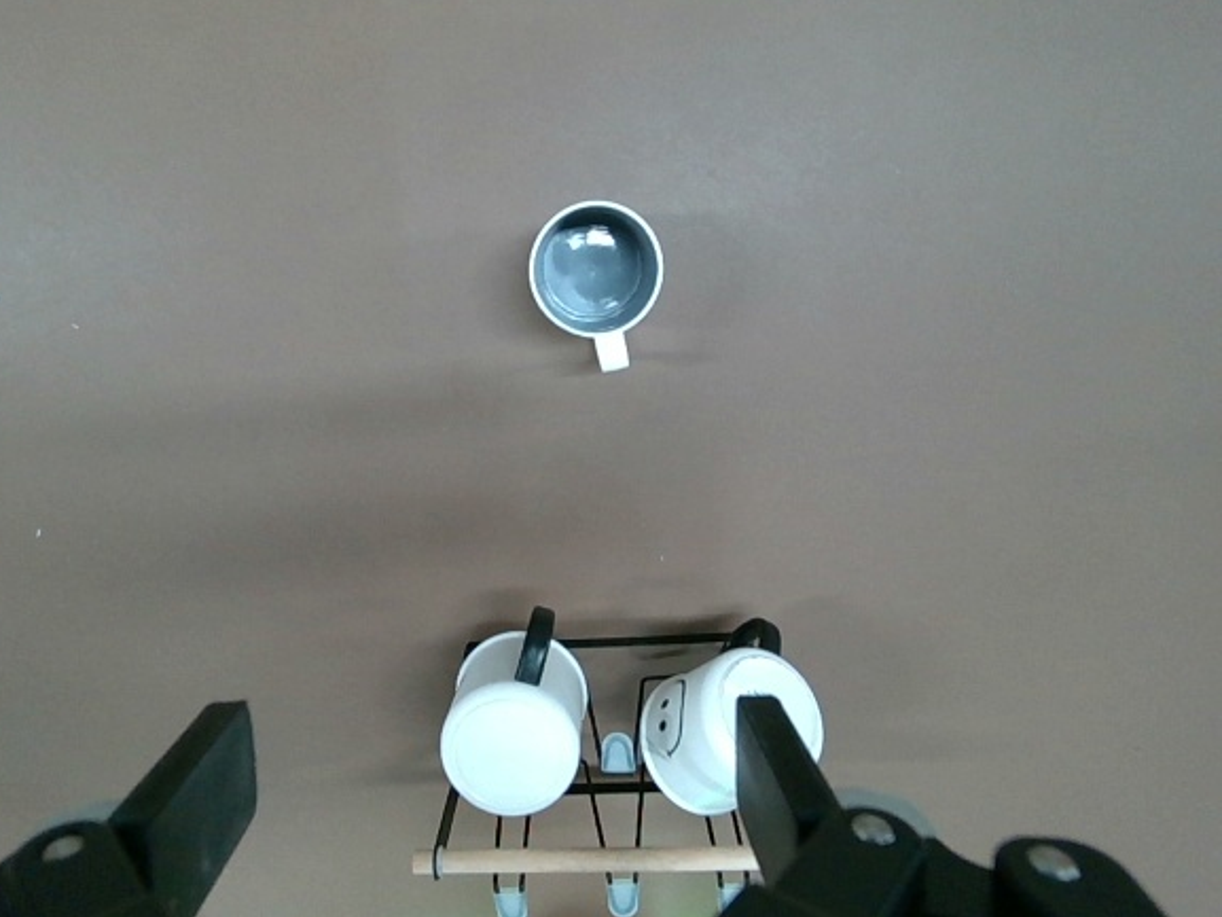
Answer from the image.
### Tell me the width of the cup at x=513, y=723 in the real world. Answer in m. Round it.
0.08 m

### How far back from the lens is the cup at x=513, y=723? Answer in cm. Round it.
50 cm

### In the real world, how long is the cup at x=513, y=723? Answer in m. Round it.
0.13 m

